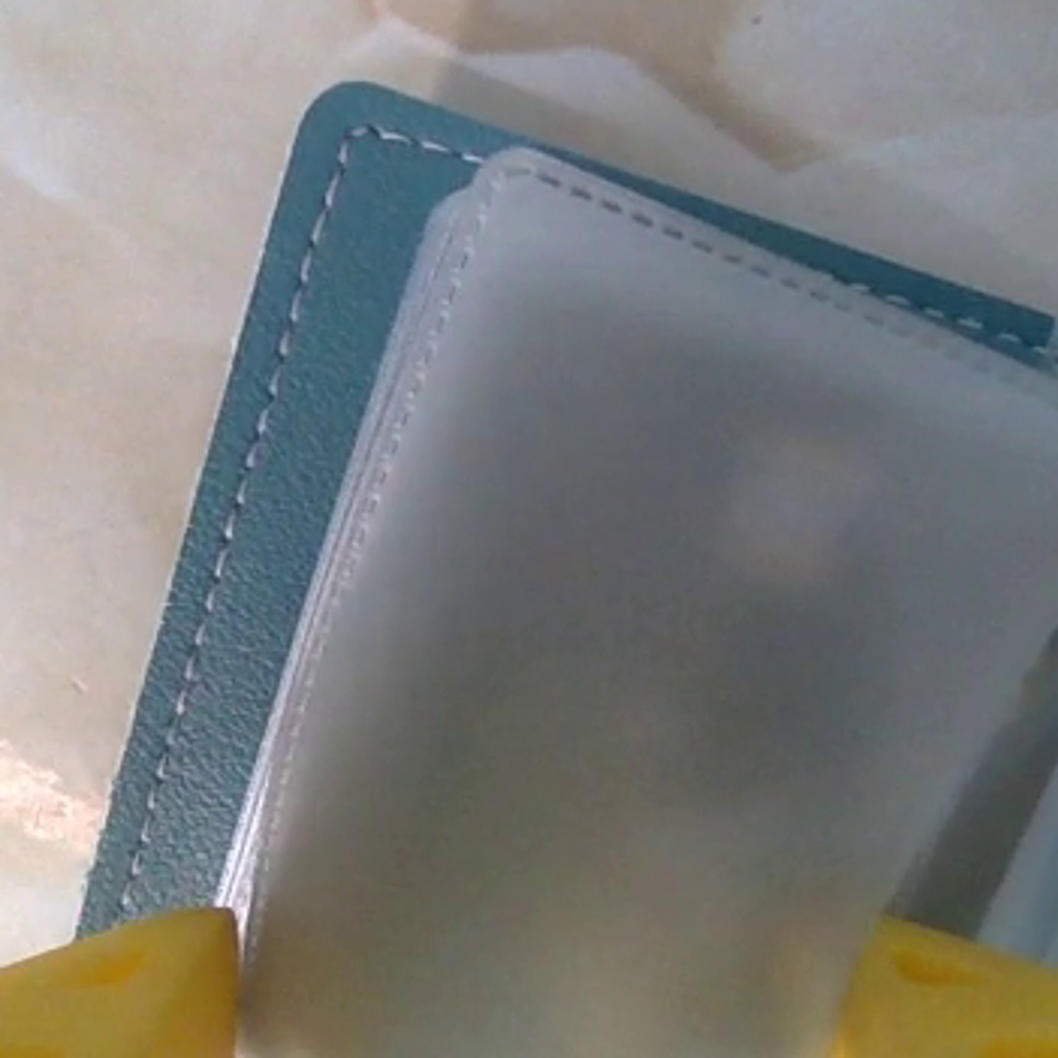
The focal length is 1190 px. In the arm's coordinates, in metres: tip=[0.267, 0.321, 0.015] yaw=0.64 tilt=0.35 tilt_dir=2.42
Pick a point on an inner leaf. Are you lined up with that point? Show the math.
Inner leaf: at (661, 782)
Going straight down, the gripper lands at: (517, 970)
Gap right in the picture: about 0.011 m
Gap up in the picture: about 0.018 m
Picture right, in the arm's axes = (cos(yaw), sin(yaw)) = (cos(0.64), sin(0.64)) = (0.802, 0.597)
Picture up, in the arm's axes = (-sin(yaw), cos(yaw)) = (-0.597, 0.802)
Move = gap right * picture right + gap up * picture up = 0.011 * (0.802, 0.597) + 0.018 * (-0.597, 0.802) = (-0.002, 0.021) m
Target = tip + move = (0.267, 0.321) + (-0.002, 0.021) = (0.265, 0.342) m
Distance to move = sqrt((-0.002)^2 + 0.021^2) = 0.021 m
Lined up (within 0.02 m)? 0.021 >= 0.02, so no
